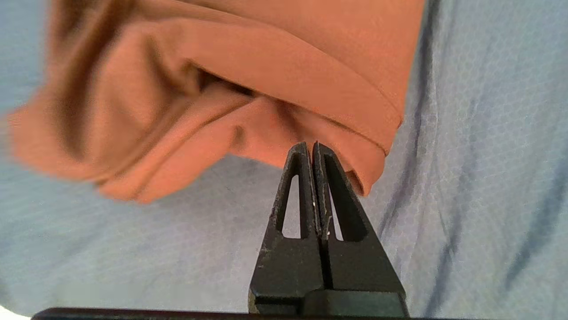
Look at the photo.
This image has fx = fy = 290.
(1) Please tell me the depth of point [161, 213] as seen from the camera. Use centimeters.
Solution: ~24.3 cm
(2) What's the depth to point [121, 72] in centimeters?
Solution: ~18.0 cm
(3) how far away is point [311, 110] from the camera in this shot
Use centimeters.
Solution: ~17.7 cm
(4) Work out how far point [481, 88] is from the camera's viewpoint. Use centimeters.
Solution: ~22.9 cm
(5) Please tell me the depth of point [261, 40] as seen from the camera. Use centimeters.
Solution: ~17.3 cm
